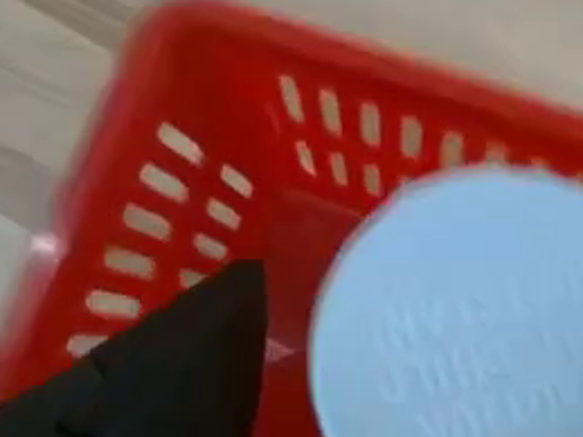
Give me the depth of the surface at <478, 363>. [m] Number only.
0.08
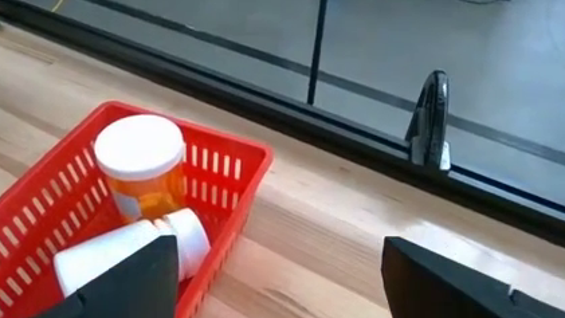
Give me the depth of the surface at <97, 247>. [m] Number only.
0.20
